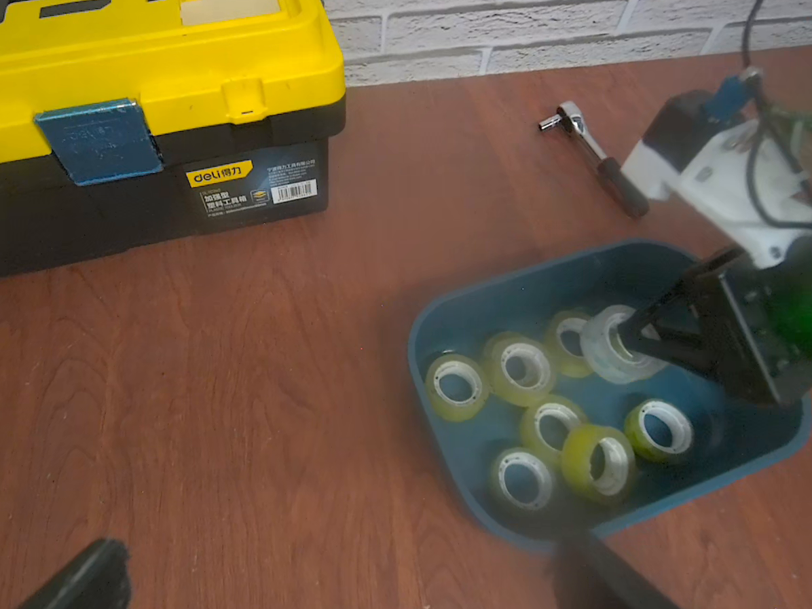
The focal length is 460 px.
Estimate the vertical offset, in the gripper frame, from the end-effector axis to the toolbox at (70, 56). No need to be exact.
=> 8 cm up
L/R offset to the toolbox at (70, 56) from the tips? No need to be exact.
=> 18 cm to the left
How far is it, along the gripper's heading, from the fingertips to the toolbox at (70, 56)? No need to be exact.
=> 26 cm
